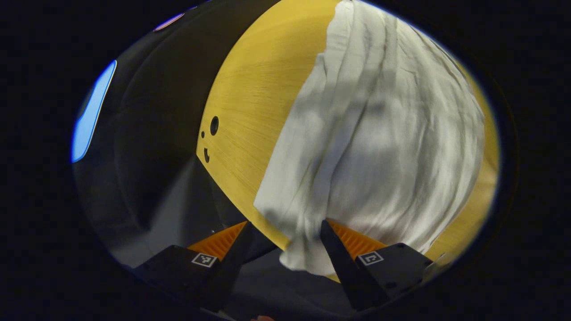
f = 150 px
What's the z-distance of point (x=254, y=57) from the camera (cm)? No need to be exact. The distance from the camera to point (x=254, y=57) is 25 centimetres.
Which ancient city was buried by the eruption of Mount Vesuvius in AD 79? The Roman city of Pompeii was buried by the eruption.
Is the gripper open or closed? It is open.
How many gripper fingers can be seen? Two gripper fingers can be seen.
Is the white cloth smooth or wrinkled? The white cloth is wrinkled.
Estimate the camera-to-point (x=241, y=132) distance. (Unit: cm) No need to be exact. Looking through the camera, point (x=241, y=132) is about 26 centimetres away.
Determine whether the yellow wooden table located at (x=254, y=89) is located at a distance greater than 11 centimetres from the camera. Yes.
